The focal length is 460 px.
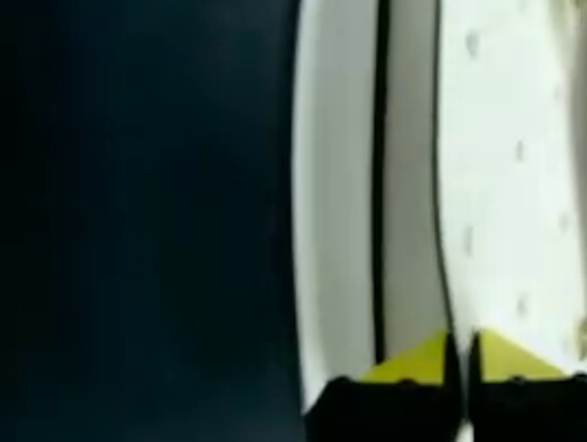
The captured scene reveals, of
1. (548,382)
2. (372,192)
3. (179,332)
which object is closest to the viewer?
(548,382)

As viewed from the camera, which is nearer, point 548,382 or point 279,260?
point 548,382

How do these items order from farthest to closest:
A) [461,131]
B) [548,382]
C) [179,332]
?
[179,332]
[461,131]
[548,382]

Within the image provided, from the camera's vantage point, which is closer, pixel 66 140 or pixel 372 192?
pixel 66 140

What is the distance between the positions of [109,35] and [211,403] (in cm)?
10.0

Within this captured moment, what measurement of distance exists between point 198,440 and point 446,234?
9.3 cm

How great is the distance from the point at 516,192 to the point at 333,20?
79 mm

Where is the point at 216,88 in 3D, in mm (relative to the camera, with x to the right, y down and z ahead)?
(-23, -35, 124)

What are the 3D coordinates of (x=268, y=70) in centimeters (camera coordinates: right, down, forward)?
(-0.9, -4.3, 13.1)

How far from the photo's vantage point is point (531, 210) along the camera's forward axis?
4.86 inches

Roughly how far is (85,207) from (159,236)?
21 mm

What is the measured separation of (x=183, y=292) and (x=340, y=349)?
5.5 centimetres

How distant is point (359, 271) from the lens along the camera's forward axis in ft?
0.49

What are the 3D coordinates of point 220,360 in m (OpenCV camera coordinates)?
(-0.023, 0.039, 0.128)

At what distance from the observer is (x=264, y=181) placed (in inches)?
5.26

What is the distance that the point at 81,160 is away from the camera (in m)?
0.11

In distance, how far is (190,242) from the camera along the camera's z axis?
0.12 meters

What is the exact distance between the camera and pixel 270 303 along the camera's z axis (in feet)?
0.45

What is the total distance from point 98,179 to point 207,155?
0.03m

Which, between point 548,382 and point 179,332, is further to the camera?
point 179,332

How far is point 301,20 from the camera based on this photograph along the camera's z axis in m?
0.14

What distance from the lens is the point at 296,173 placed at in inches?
5.43

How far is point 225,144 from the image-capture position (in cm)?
12.7
